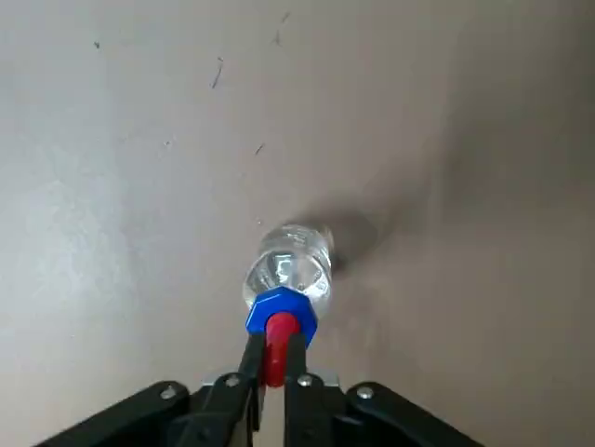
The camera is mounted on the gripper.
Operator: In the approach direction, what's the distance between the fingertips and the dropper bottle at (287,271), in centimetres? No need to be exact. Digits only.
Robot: 6
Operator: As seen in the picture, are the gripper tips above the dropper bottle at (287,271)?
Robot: no
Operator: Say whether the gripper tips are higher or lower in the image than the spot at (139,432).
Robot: higher
